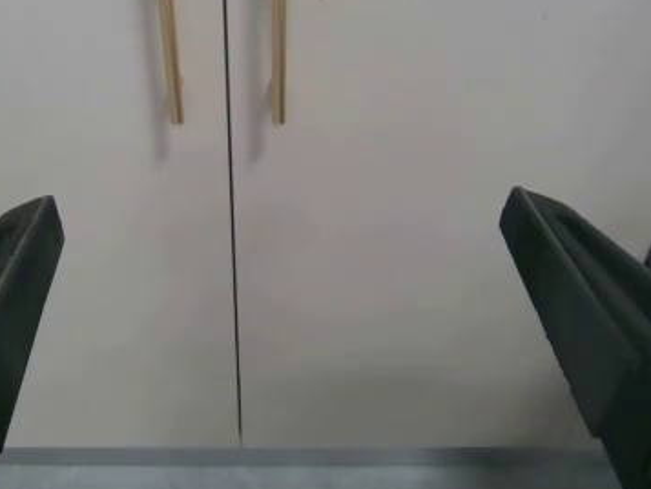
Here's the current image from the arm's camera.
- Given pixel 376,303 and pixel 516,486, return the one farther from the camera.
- pixel 516,486
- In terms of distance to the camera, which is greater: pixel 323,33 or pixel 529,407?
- pixel 529,407
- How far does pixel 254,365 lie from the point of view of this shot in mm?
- 677 mm
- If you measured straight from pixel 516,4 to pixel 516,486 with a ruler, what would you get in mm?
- 677 mm
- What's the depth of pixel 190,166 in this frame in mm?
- 516 mm
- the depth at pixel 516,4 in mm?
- 466 mm
